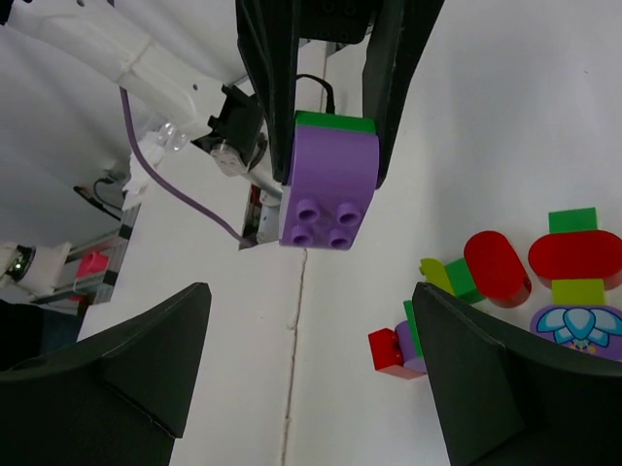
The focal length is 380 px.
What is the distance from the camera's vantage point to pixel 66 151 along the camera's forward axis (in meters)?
1.231

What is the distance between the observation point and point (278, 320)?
478mm

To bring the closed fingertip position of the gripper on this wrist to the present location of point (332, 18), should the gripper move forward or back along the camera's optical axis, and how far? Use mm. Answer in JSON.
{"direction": "forward", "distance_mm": 26}

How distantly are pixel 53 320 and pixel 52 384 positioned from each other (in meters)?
1.150

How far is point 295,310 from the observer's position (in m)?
0.468

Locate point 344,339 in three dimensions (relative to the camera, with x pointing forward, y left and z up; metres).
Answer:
(0.415, -0.029, -0.111)

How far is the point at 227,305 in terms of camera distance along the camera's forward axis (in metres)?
0.547

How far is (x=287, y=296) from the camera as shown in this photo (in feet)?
1.592

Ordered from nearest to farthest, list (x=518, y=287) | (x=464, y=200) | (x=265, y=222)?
(x=518, y=287), (x=464, y=200), (x=265, y=222)

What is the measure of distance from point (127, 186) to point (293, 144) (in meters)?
0.900

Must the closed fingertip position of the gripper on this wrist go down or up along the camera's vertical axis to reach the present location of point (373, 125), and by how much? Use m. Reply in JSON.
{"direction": "up", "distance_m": 0.065}

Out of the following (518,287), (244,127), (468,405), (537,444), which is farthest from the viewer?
(244,127)

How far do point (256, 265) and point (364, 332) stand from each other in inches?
8.12

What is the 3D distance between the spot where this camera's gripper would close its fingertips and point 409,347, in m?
0.185

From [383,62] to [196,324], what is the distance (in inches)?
4.65

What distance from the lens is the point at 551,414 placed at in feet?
0.215

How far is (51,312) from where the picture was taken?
1.008 metres

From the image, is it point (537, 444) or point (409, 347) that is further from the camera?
point (409, 347)

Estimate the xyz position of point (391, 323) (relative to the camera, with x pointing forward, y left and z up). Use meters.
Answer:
(0.389, -0.074, -0.088)

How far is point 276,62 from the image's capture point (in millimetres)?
134

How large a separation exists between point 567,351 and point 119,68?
43.0 centimetres

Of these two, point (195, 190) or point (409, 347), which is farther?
point (195, 190)

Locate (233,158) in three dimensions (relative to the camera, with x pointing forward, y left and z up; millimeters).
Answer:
(470, 104, 97)

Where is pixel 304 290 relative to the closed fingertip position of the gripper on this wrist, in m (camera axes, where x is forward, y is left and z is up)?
(0.327, 0.014, -0.045)

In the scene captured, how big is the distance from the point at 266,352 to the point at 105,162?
3.640ft

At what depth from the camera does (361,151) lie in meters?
0.141

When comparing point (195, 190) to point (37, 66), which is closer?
point (195, 190)
